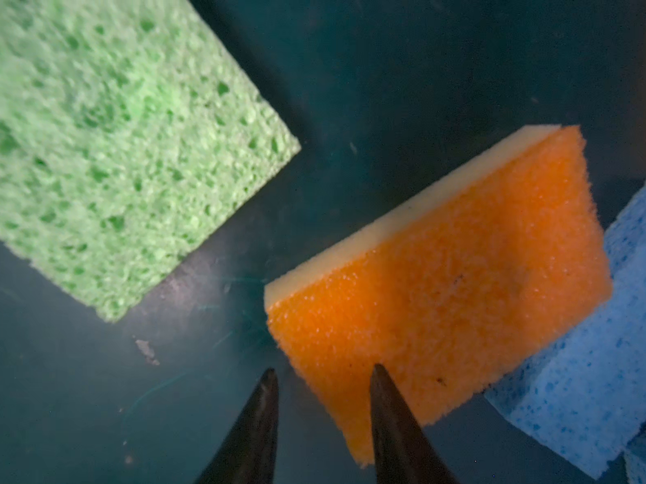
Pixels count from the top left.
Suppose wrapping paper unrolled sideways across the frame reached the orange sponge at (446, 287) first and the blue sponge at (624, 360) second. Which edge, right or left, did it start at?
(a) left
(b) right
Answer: (a) left
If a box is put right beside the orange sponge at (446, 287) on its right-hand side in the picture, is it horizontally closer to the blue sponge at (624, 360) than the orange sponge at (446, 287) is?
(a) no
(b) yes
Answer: (b) yes
